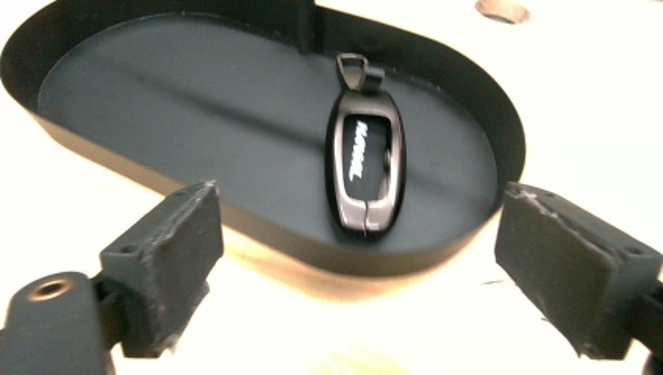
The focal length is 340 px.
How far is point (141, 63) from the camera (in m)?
0.232
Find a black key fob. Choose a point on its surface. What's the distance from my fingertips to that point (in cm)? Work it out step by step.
Where the fingertips would meet: pixel (357, 207), depth ~ 11.2 cm
Black key fob: pixel (365, 160), depth ~ 17.1 cm
Ahead = object depth - fingertip depth = 17.1 - 11.2 = 5.9 cm
Right of the fingertips ~ 0.8 cm
Down from the fingertips ~ -2.0 cm
Distance = sqrt(ahead**2 + right**2 + down**2) = sqrt(5.9**2 + 0.8**2 + (-2.0)**2) = 6.3 cm
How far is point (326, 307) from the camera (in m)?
0.146
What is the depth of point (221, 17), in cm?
26.4
